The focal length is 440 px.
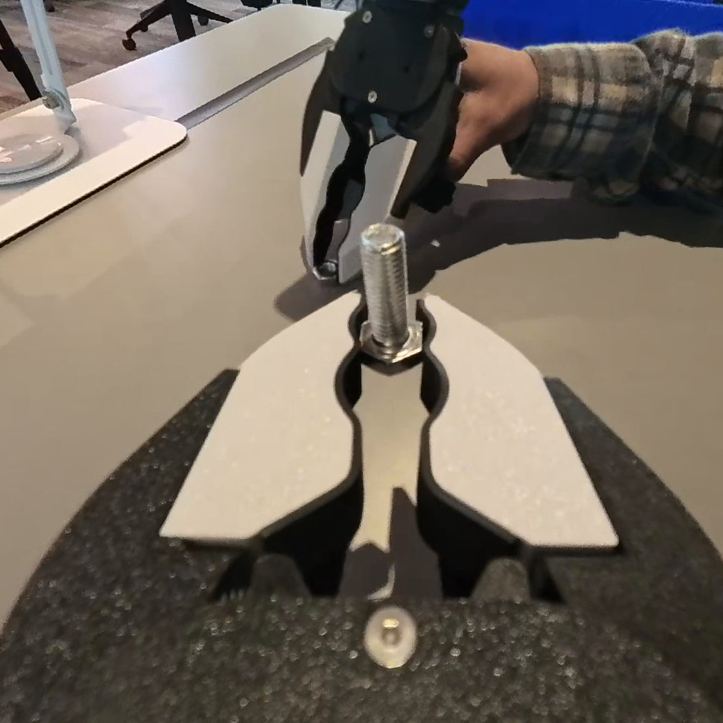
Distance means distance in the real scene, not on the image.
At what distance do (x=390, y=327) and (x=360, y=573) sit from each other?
0.11 metres

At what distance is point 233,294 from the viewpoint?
27.7 cm

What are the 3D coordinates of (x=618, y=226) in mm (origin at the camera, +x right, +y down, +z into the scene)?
(195, -103, 312)

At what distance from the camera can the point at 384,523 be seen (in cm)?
18.9

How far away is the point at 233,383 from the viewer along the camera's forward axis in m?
0.09

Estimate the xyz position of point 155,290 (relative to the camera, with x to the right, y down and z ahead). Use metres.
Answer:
(-0.124, -0.045, 0.280)

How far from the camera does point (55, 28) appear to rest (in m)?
2.82

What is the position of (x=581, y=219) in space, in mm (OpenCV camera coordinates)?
(170, -109, 319)

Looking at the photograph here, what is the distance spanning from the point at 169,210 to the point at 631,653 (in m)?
0.36

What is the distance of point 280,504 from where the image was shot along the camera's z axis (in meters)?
0.07

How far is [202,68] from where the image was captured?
52.1 cm

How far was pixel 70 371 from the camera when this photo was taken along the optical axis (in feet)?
0.80

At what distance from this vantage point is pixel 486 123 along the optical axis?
9.73 inches

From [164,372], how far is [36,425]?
0.191 feet

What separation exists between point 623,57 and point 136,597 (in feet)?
1.08

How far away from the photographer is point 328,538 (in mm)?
74

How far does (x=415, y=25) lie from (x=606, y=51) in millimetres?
121
